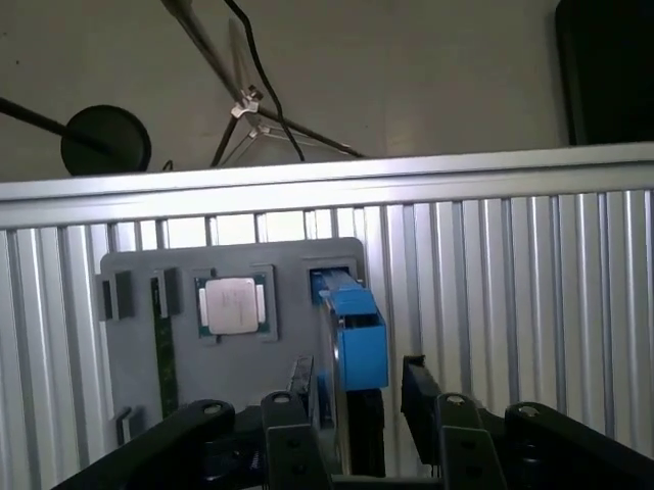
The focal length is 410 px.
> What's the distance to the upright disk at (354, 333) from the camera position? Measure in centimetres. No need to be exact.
17 centimetres.
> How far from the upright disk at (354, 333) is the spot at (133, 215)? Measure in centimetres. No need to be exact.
23 centimetres.
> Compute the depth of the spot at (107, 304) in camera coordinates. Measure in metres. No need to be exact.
0.30 metres.
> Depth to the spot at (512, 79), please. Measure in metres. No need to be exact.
1.19 metres.
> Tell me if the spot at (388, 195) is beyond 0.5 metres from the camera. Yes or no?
No.
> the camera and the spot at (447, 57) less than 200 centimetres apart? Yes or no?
Yes.
